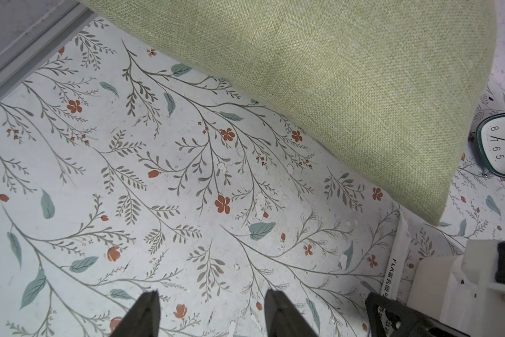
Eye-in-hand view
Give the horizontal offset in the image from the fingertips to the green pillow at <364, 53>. 10.1 cm to the right
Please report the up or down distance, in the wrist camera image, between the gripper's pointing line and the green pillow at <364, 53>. 8.7 cm up
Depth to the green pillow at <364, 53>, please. 15.6 cm
